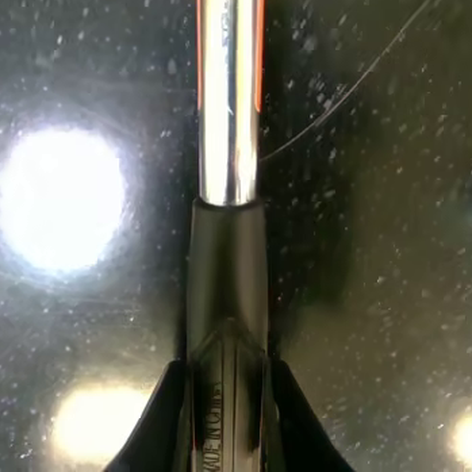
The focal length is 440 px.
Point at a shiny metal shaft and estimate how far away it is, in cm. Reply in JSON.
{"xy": [229, 131], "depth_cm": 7.5}
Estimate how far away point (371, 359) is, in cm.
9.8
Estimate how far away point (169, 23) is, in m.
0.08
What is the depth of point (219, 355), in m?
0.08
